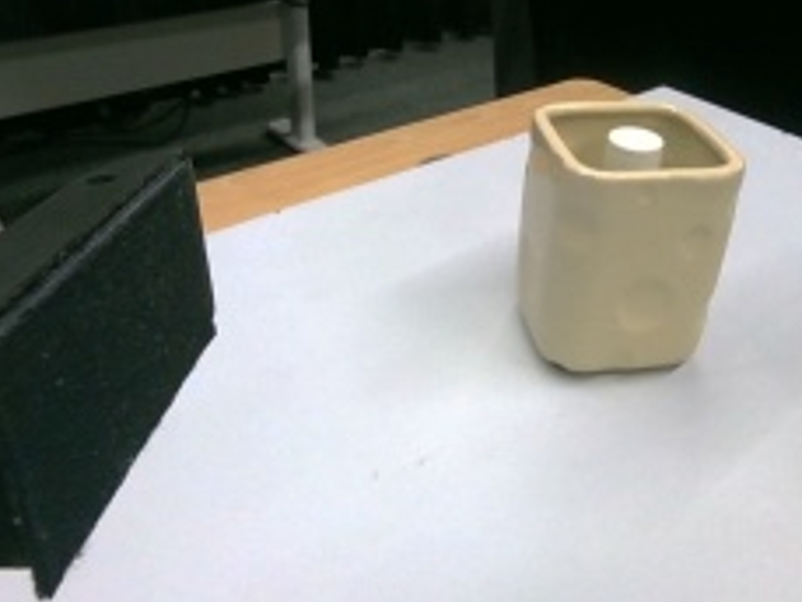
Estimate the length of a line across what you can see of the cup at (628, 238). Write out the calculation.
True span ≈ 13.2 cm
Edges: (617, 373), (640, 101)
Apparent span = √((640 - 617)² + (373 - 101)²) = 273 px
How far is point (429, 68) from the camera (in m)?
2.666
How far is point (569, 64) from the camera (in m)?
1.615
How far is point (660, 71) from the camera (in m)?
1.462
